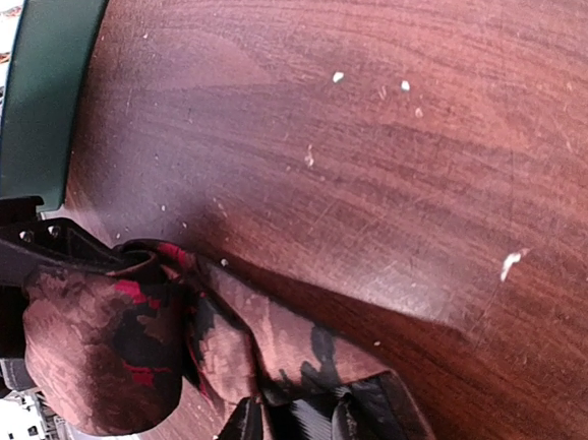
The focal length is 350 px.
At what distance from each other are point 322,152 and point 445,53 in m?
0.044

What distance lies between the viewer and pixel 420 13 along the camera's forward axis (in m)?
0.074

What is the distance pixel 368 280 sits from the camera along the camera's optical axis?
0.088m

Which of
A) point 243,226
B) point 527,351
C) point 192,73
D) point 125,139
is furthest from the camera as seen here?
point 125,139

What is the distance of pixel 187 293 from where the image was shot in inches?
4.84

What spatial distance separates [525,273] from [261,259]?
0.080 meters

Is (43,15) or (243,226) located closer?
(243,226)

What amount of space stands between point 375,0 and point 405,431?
0.115m

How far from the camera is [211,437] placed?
0.478 feet

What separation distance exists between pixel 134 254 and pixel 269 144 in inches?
2.92

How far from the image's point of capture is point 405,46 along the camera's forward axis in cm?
7.8

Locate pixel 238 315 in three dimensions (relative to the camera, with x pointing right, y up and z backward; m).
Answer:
(-0.018, -0.031, -0.107)

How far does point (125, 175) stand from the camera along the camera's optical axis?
0.198 m

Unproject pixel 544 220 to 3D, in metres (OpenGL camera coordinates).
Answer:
(0.052, 0.000, -0.059)

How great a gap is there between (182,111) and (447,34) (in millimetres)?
119

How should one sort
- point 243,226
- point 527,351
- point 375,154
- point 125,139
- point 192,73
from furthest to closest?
point 125,139 → point 192,73 → point 243,226 → point 375,154 → point 527,351

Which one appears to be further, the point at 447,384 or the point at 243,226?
the point at 243,226

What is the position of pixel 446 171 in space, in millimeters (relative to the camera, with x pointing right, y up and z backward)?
(35, 11, -74)

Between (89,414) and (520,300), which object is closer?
(520,300)

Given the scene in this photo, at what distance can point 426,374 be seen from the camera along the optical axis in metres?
0.076

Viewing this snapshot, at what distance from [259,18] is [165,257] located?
102 millimetres

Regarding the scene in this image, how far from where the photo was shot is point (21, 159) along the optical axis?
0.898 feet

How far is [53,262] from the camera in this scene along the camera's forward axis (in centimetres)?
10.4
